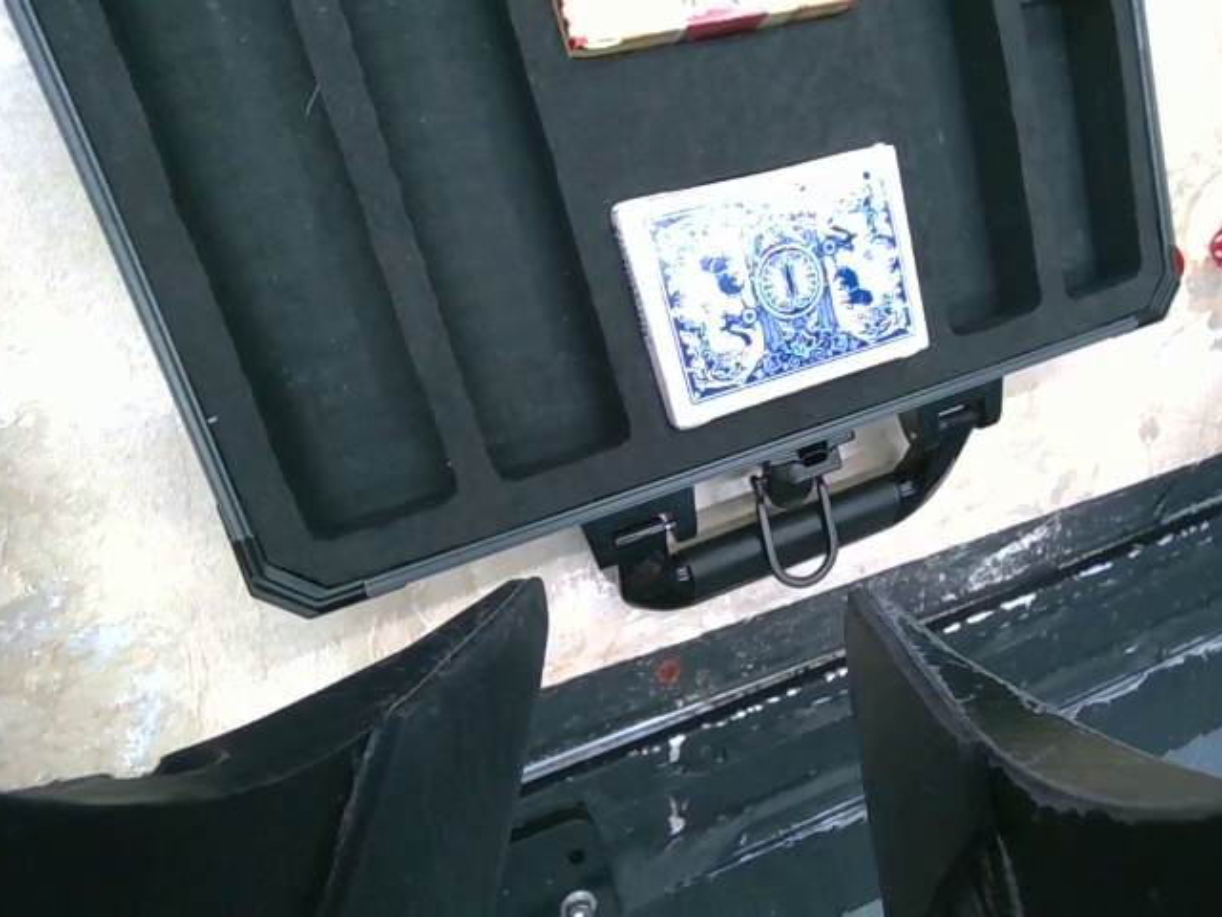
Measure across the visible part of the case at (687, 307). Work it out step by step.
Real size ≈ 33.4 cm
Edges: (138, 307), (1167, 307)
Size in the image = 1167 - 138 = 1029 px
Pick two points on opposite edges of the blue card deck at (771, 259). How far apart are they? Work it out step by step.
Real size ≈ 6.5 cm
Edges: (751, 176), (804, 389)
Size in the image = sqrt((804 - 751)^2 + (389 - 176)^2) = 219 px
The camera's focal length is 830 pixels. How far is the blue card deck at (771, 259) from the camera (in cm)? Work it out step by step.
Depth = focal length * real size / size in the image = 830 * 6.5 / 219 = 24.6 cm
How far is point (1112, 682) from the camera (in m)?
0.399
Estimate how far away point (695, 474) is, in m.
0.255
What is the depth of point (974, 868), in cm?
7.2
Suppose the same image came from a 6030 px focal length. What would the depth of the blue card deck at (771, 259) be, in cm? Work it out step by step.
Depth = focal length * real size / size in the image = 6030 * 6.5 / 219 = 179.0 cm
